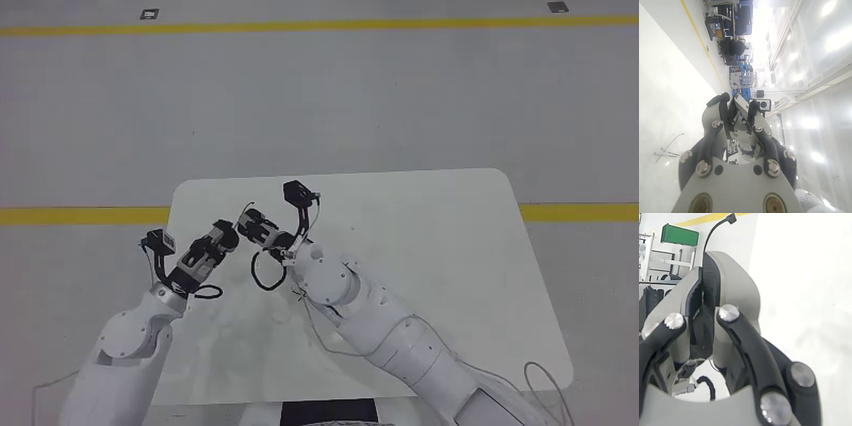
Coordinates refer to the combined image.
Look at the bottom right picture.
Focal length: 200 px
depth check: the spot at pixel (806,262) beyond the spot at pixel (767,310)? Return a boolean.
False
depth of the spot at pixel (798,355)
355 mm
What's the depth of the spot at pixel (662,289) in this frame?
250 mm
